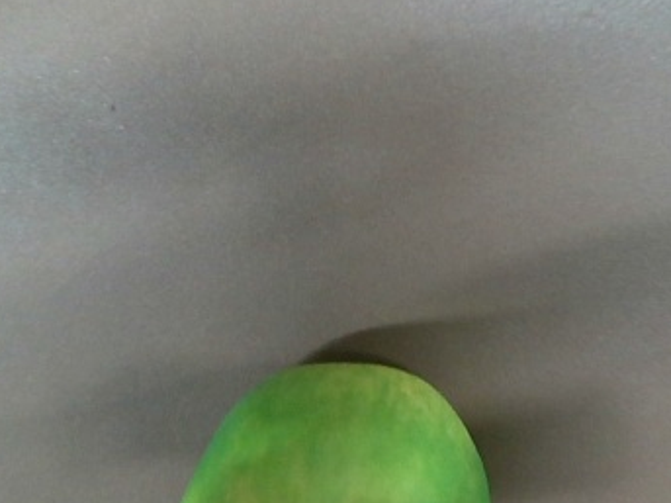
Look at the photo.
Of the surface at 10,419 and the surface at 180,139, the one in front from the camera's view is the surface at 180,139.
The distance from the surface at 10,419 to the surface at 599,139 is 19.1 cm.
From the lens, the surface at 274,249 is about 20.5 cm away.
